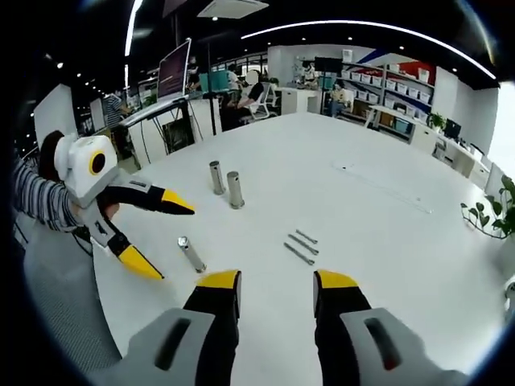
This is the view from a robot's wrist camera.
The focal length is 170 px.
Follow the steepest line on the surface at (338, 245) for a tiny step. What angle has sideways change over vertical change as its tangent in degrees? 90
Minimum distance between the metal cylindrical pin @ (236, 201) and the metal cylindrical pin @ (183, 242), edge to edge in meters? 0.117
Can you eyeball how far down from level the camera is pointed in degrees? 38
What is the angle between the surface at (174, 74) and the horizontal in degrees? 77
